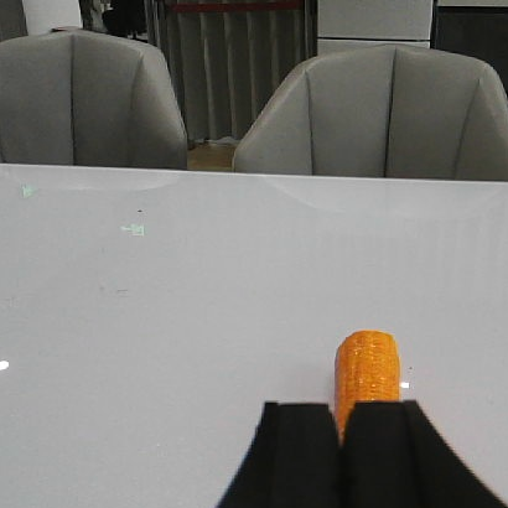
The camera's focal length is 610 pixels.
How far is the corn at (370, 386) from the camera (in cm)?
37.5
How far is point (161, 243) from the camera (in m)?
0.660
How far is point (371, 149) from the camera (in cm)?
105.1
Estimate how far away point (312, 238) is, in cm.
68.2
